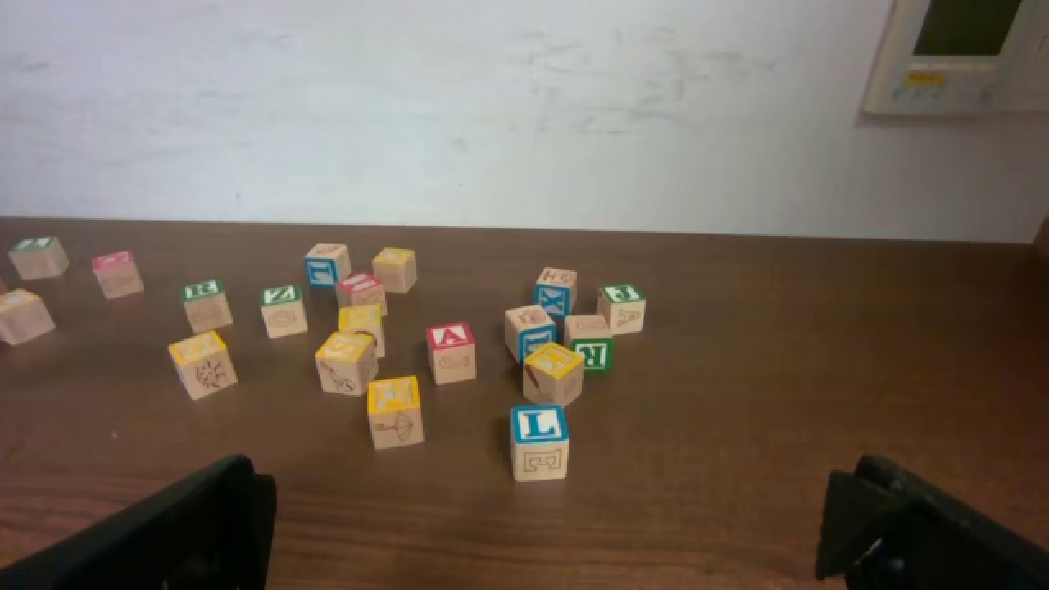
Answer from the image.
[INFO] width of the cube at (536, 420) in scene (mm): 32
